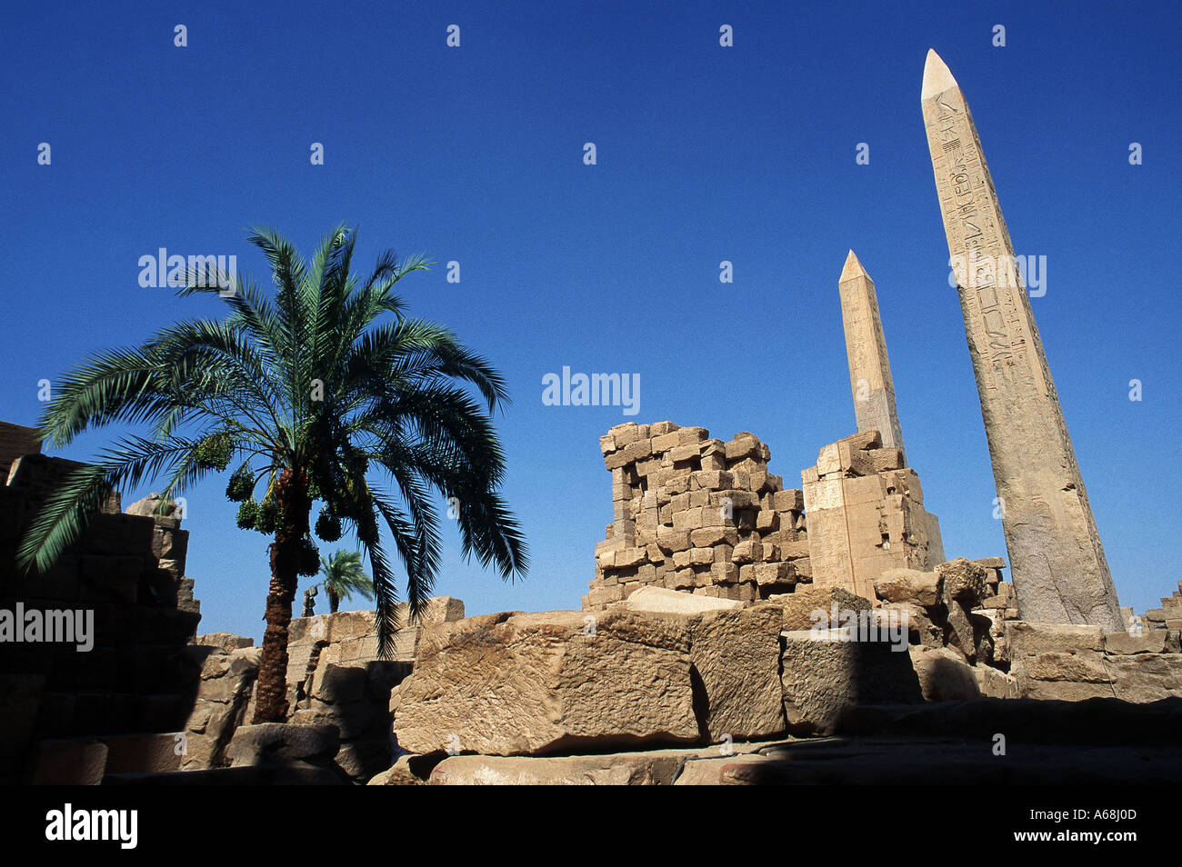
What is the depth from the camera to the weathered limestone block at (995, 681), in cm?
612.5
